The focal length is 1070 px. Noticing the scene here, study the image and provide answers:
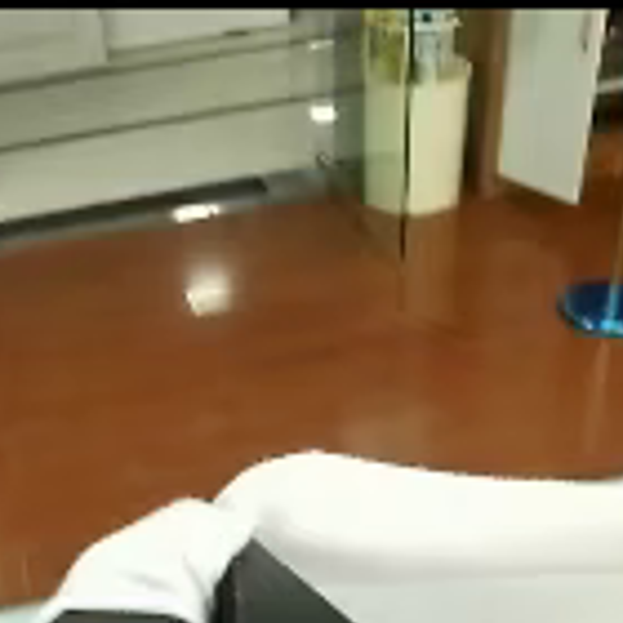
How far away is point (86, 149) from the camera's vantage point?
7.416 feet

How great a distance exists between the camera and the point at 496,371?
5.814ft

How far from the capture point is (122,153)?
7.501ft

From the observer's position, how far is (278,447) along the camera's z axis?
5.272ft
